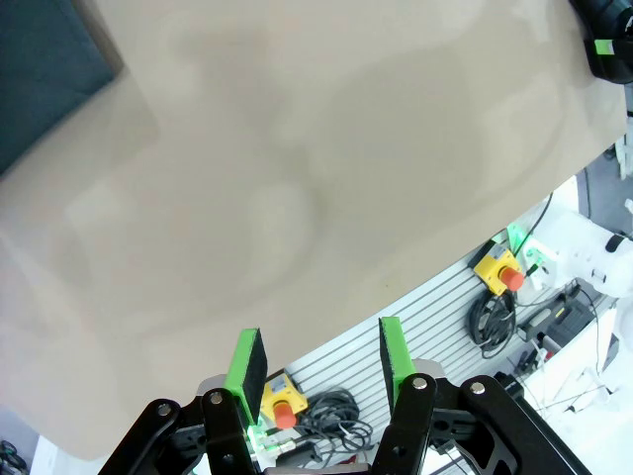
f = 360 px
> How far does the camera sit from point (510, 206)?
about 46.8 cm
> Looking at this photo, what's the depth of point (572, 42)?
about 38.8 cm
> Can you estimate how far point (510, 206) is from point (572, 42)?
about 29.1 cm
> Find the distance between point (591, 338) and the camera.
about 80.0 cm
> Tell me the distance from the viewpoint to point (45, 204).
about 29.4 cm
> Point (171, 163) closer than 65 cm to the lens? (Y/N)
Y
